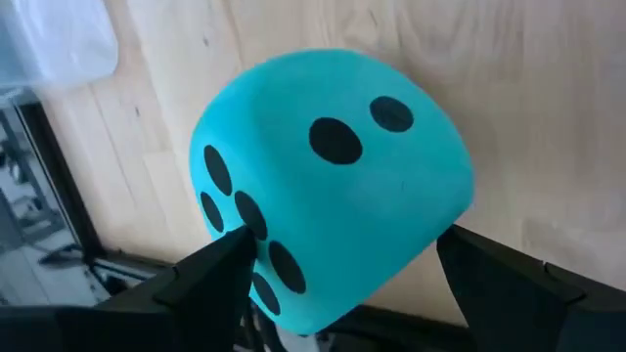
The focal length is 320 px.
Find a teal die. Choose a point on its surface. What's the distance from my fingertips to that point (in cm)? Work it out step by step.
Where the fingertips would meet: at (345, 234), depth ~ 11.0 cm
Teal die: at (329, 181), depth ~ 8.0 cm
Ahead = object depth - fingertip depth = 8.0 - 11.0 = -3.0 cm
Right of the fingertips ~ -0.7 cm
Down from the fingertips ~ -1.9 cm
Straight-line distance = sqrt(ahead**2 + right**2 + down**2) = sqrt((-3.0)**2 + (-0.7)**2 + (-1.9)**2) = 3.6 cm
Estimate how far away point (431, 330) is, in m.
0.177
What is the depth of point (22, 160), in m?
0.325
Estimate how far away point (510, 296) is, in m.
0.073
